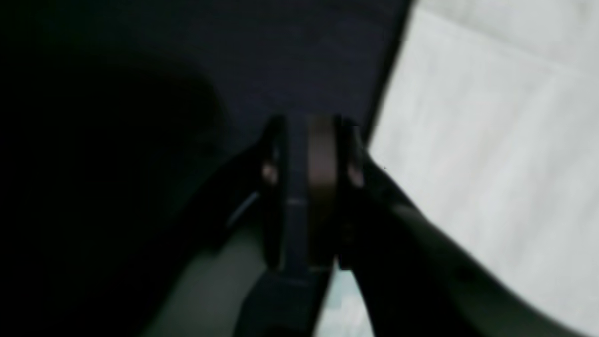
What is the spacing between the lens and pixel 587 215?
0.159m

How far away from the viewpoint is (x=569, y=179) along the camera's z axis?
15.8 centimetres

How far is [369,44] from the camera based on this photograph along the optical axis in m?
0.157

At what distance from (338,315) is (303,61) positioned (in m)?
0.123

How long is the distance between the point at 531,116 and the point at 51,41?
22.4 cm

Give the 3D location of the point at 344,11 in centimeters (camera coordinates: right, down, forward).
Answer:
(2.0, -6.9, 15.6)

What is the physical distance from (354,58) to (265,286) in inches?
4.63

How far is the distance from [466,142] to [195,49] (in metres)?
0.130

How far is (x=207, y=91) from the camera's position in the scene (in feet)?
0.554

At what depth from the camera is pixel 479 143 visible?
6.27 inches

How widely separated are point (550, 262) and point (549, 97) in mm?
75

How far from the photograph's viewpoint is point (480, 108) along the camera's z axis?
0.157 m

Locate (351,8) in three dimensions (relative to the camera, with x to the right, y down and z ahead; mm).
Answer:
(23, -70, 155)

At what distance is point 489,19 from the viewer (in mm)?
150

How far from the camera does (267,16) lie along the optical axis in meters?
0.160

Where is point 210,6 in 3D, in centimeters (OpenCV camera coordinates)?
(-4.0, -7.4, 16.2)

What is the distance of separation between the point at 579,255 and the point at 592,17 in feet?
0.340

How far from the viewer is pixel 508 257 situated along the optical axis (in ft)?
0.547
